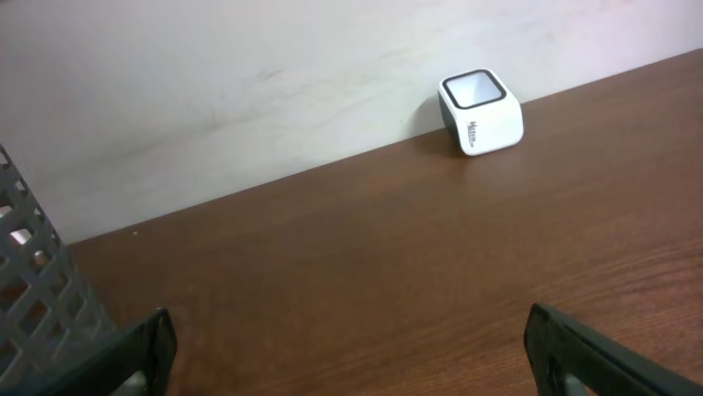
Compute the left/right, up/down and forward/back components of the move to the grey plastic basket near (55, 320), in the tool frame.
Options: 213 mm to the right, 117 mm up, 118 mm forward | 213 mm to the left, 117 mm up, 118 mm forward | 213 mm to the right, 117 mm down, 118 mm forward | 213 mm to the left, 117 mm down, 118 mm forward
213 mm to the left, 117 mm down, 118 mm forward
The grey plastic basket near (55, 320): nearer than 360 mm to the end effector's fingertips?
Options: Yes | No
Yes
